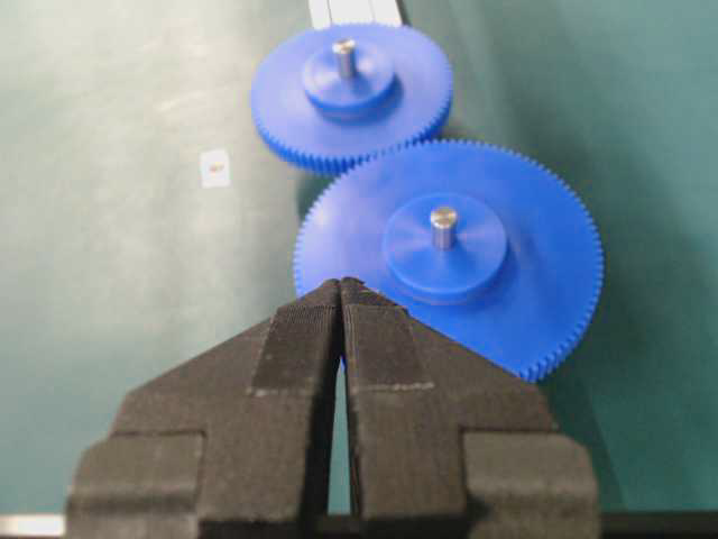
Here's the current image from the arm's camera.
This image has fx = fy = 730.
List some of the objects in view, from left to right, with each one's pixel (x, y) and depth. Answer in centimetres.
- large blue plastic gear: [316, 120], 42.3 cm
- large blue plastic gear: [519, 285], 35.1 cm

